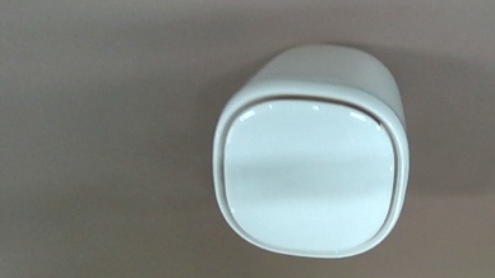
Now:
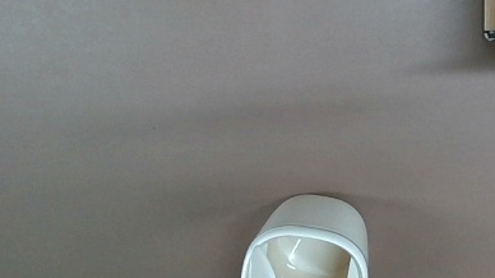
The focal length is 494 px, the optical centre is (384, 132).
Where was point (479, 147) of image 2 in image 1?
out of view
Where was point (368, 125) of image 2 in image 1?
out of view
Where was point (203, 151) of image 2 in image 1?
out of view
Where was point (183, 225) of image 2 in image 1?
[135, 92]
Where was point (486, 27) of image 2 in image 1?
out of view
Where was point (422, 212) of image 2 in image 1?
[479, 71]
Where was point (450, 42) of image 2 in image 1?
out of view
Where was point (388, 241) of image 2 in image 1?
[428, 114]
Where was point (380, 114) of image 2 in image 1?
out of view
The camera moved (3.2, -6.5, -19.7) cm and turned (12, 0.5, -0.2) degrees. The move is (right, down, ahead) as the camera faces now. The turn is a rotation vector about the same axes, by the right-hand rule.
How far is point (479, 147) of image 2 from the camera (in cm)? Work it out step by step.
In image 1: out of view, so can't triangulate
Estimated depth: about 62.1 cm
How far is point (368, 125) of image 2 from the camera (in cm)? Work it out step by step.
In image 1: out of view, so can't triangulate
Estimated depth: about 61.7 cm
